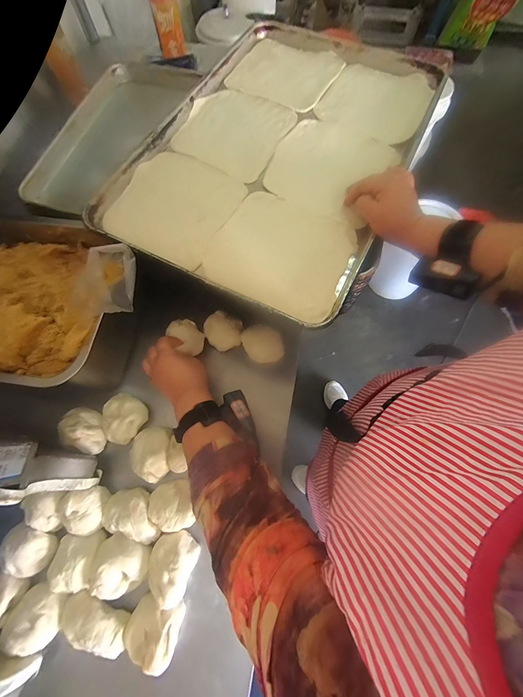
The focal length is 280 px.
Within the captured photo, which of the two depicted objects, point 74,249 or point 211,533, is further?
point 74,249

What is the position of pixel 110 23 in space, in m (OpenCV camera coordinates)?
(-0.520, -1.118, 0.960)

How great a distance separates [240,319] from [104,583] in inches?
17.09

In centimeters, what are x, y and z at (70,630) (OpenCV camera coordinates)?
(-24.7, 36.6, 36.2)

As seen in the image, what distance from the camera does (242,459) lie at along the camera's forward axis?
1.011ft

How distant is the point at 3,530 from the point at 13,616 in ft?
0.676

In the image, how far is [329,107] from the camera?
507mm

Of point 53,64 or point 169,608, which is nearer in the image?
point 169,608

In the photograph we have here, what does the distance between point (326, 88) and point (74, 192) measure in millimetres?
527

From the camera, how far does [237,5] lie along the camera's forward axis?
54.29 inches

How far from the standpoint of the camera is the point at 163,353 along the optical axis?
42.0 cm

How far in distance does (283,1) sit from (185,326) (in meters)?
2.351

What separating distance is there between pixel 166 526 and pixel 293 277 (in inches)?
15.64

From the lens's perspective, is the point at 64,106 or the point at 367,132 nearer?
the point at 367,132

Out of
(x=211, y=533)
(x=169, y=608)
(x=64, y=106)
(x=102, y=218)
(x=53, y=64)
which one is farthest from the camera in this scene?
(x=64, y=106)

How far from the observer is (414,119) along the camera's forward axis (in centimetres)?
49.4

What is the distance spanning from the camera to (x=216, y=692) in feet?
1.450

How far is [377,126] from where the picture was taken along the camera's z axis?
49.2 centimetres

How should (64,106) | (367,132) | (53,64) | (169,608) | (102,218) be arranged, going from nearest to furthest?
(169,608)
(102,218)
(367,132)
(53,64)
(64,106)

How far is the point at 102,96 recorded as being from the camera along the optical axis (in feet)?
1.921

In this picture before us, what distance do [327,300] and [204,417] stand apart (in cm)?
22.4

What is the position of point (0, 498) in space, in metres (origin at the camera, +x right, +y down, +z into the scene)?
(-0.265, 0.152, 0.284)

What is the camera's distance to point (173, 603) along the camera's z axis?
0.373 meters
